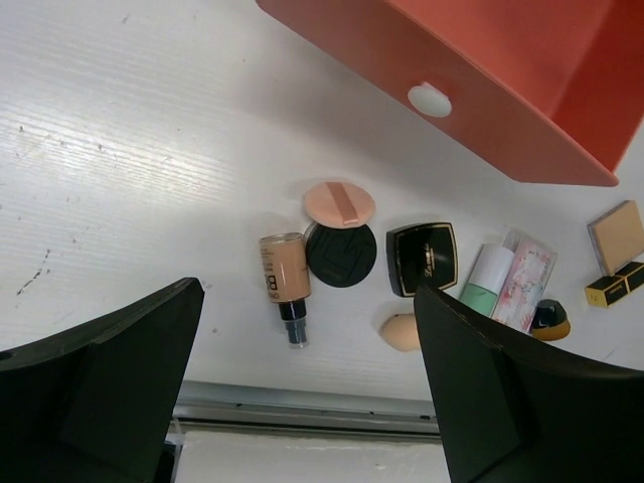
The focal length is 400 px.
1. How long is a straight line from the fingertips to the makeup at (283, 251)?
I'd put it at 166 millimeters.
